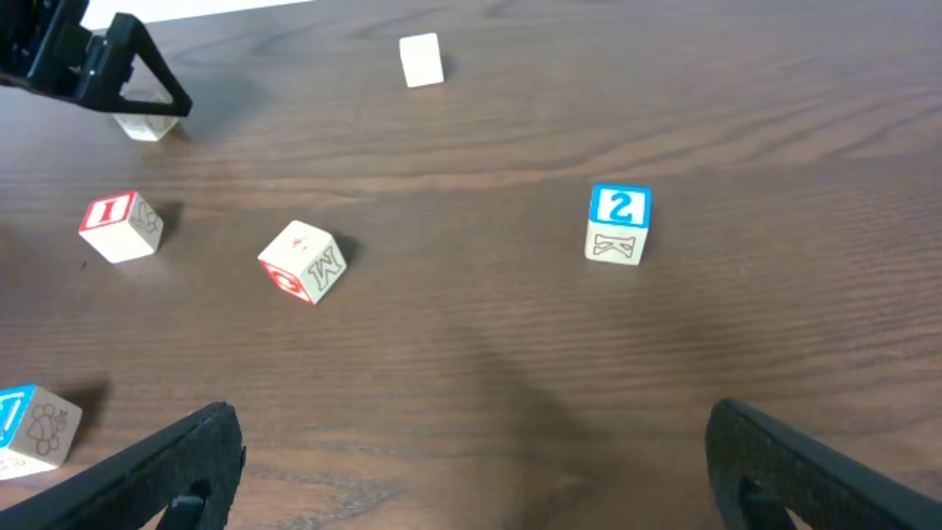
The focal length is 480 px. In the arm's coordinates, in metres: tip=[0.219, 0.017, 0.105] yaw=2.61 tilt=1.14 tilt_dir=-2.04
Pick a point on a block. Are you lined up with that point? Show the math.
Block: pixel (122, 225)
Where the gripper would land if lowered vertically: below the picture
Error right in the picture ≈ -0.222 m
Error up in the picture ≈ 0.169 m
Picture right, in the arm's axes = (cos(yaw), sin(yaw)) = (cos(2.61), sin(2.61)) = (-0.862, 0.507)
Picture up, in the arm's axes = (-sin(yaw), cos(yaw)) = (-0.507, -0.862)
Move = error right · picture right + error up · picture up = -0.222 · (-0.862, 0.507) + 0.169 · (-0.507, -0.862) = (0.106, -0.258) m
New position = tip + move = (0.219, 0.017) + (0.106, -0.258) = (0.325, -0.241) m
Distance to move = √(0.106² + (-0.258)²) = 0.279 m
Lined up (within 0.02 m)? 0.279 ≥ 0.02, so no
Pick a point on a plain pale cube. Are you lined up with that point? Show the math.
Plain pale cube: pixel (420, 53)
Where the gripper would land if lowered vertically: below the picture
Error right in the picture ≈ -0.051 m
Error up in the picture ≈ 0.345 m
Picture right, in the arm's axes = (cos(yaw), sin(yaw)) = (cos(2.61), sin(2.61)) = (-0.862, 0.507)
Picture up, in the arm's axes = (-sin(yaw), cos(yaw)) = (-0.507, -0.862)
Move = error right · picture right + error up · picture up = -0.051 · (-0.862, 0.507) + 0.345 · (-0.507, -0.862) = (-0.131, -0.323) m
New position = tip + move = (0.219, 0.017) + (-0.131, -0.323) = (0.088, -0.306) m
Distance to move = √((-0.131)² + (-0.323)²) = 0.349 m
Lined up (within 0.02 m)? 0.349 ≥ 0.02, so no
